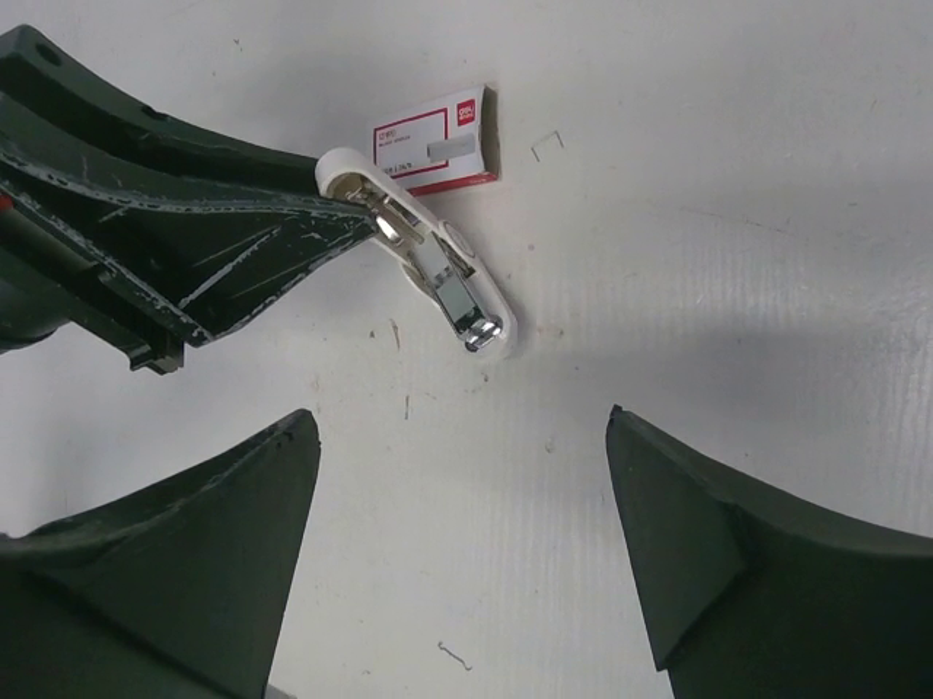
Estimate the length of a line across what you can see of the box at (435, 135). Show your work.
True size ≈ 4.0 cm
Endpoints: (429, 102), (446, 189)
Apparent size = √((446 − 429)² + (189 − 102)²) = 89 px
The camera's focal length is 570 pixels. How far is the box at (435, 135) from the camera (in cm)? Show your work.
Depth = focal length × true size / apparent size = 570 × 4.0 / 89 = 25.6 cm
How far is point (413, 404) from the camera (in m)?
0.287
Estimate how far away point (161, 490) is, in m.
0.091
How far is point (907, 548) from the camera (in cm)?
6.2
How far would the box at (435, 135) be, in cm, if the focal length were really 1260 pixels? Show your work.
Depth = focal length × true size / apparent size = 1260 × 4.0 / 89 = 56.6 cm
